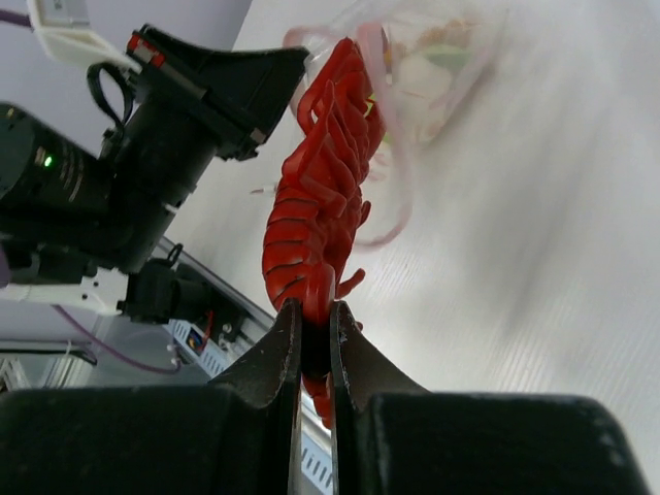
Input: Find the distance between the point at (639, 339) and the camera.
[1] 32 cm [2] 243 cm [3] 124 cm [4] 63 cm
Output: 1
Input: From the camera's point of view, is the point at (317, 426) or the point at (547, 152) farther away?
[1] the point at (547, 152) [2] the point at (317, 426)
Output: 1
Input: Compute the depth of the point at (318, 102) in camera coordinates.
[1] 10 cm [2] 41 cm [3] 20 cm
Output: 3
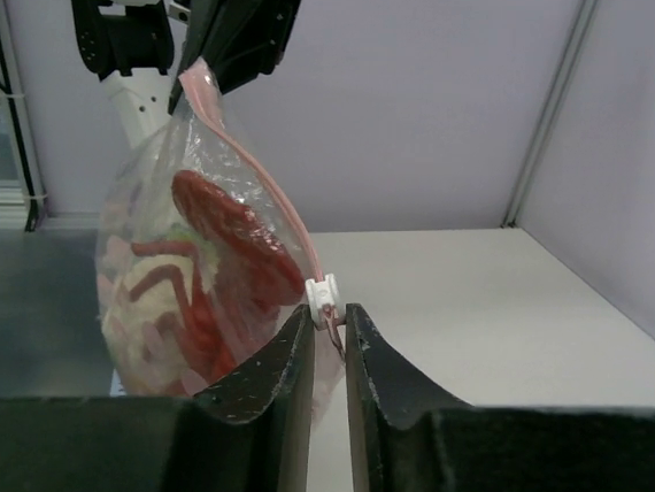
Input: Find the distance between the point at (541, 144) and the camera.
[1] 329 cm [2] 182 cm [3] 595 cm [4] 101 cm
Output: 4
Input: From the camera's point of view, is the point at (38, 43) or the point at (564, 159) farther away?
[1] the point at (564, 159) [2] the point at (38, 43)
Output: 1
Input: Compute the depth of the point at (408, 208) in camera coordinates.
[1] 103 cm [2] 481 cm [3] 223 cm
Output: 1
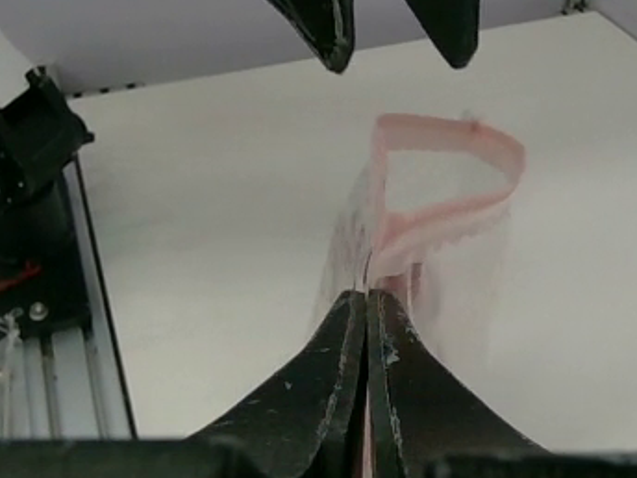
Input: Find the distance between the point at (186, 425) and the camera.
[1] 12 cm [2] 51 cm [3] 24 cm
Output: 2
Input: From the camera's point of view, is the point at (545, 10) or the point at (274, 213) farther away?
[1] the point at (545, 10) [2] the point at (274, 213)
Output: 1
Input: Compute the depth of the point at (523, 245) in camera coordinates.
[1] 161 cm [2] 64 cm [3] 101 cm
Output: 2
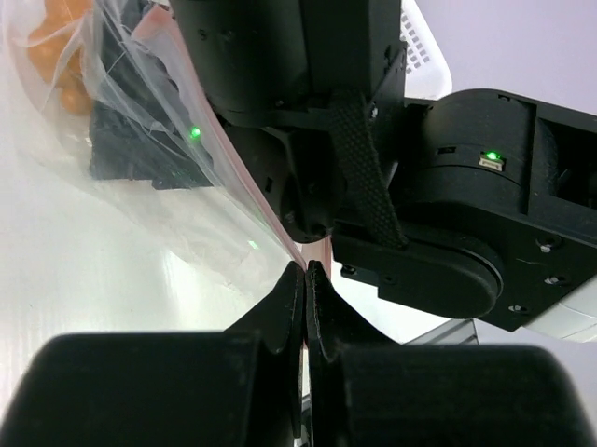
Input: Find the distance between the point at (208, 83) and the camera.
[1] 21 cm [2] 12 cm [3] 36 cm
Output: 2
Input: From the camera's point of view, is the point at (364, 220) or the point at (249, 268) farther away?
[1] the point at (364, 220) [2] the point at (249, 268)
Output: 2
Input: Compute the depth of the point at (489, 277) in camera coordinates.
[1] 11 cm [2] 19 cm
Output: 1
